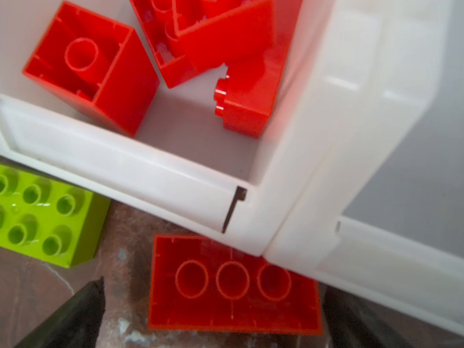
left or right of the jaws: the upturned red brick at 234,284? right
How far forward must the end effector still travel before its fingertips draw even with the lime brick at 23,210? 2.1 cm
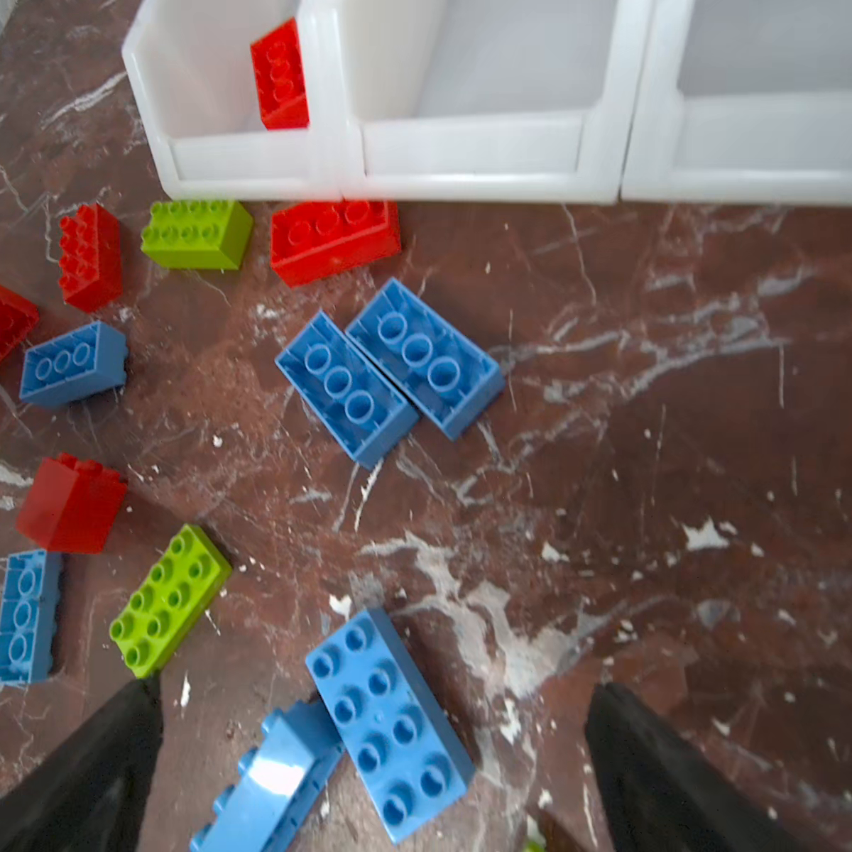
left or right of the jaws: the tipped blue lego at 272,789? left
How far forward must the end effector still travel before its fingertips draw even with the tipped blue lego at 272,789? 3.5 cm
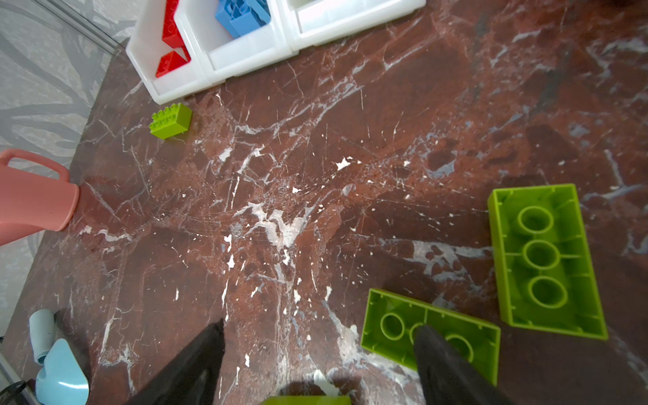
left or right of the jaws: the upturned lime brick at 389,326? right
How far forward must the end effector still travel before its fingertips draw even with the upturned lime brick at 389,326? 2.7 cm
